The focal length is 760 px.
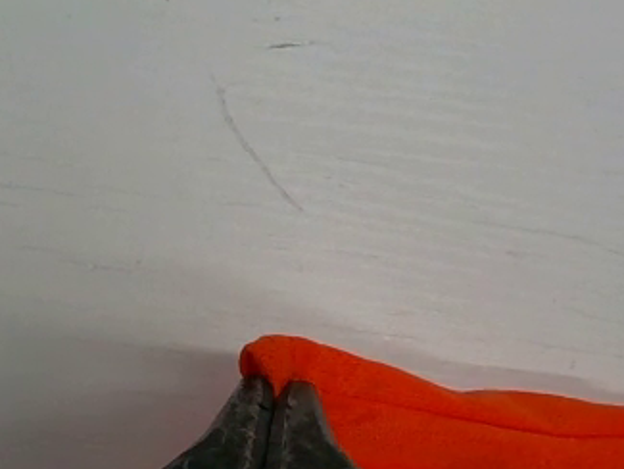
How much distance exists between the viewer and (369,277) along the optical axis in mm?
205

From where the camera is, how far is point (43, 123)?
20.0cm

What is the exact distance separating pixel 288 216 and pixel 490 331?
0.06m

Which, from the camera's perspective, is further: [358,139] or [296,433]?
[358,139]

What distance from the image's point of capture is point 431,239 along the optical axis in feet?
0.69

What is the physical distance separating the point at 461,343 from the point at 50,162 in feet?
0.39

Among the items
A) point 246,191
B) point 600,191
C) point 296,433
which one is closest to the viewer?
point 296,433

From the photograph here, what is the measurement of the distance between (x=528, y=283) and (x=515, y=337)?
0.02 m

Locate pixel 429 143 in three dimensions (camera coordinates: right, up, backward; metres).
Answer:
(0.033, 0.025, -0.219)

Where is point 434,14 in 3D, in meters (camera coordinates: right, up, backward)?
(0.036, 0.064, -0.231)

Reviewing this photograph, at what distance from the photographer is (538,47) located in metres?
0.23

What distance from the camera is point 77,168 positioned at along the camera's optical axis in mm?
198

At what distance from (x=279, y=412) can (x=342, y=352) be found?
68 mm

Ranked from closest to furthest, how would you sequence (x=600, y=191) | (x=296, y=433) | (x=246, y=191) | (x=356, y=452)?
1. (x=296, y=433)
2. (x=356, y=452)
3. (x=246, y=191)
4. (x=600, y=191)

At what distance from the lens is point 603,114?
0.763 feet

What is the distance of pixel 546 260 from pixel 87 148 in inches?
5.12

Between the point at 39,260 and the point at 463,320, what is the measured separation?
0.11 metres

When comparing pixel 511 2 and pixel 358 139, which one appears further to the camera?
pixel 511 2

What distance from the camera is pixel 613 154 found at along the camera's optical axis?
0.753ft

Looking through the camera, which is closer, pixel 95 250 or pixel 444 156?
pixel 95 250

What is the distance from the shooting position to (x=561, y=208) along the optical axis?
221 millimetres

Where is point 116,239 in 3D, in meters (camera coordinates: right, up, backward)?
(-0.050, -0.002, -0.195)

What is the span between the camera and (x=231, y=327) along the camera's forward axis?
19.4cm
